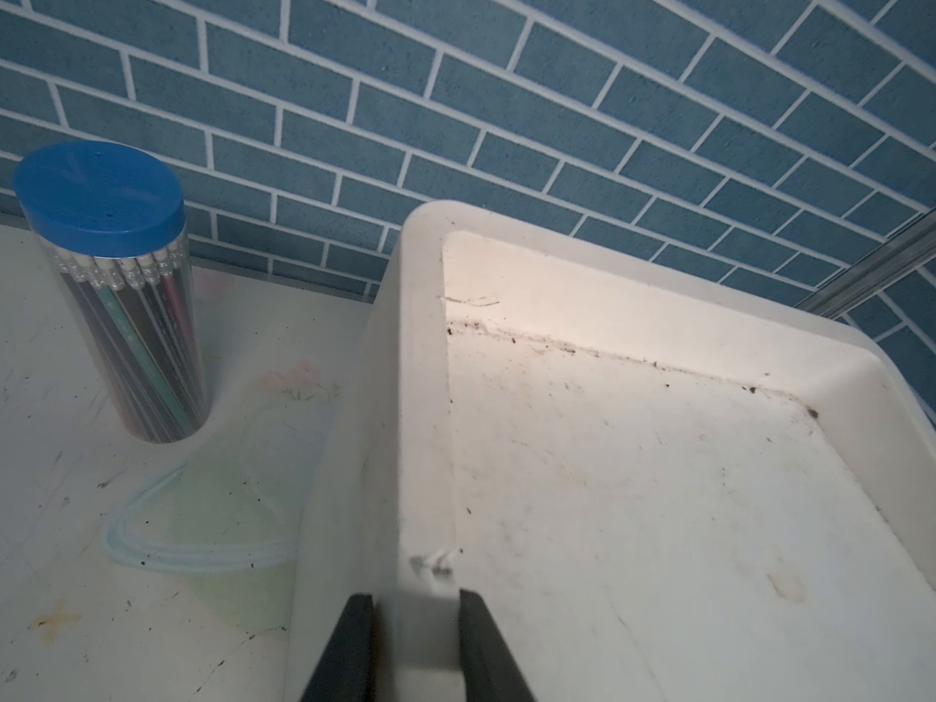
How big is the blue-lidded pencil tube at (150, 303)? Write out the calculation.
Actual span ≈ 20.1 cm
Edge pixels: (75, 142), (205, 419)
Span in the image = sqrt((205 - 75)^2 + (419 - 142)^2) = 306 px
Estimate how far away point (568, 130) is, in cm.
37.4
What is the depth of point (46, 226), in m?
0.179
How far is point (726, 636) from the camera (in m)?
0.134
